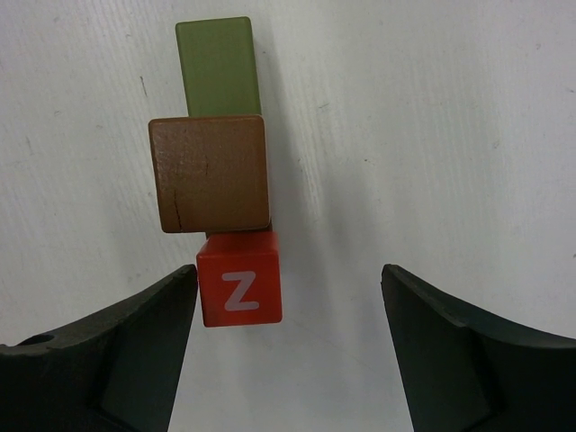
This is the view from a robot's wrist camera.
**What is the lateral distance, with direction, from the gripper tips to the brown block near 209,159, in meters? Just the number. Use signs: + is right.**
-0.020

**how far left-right is the red-orange cube relative to the hand
Answer in meters. Just the number. Use signs: + is right.**
-0.019

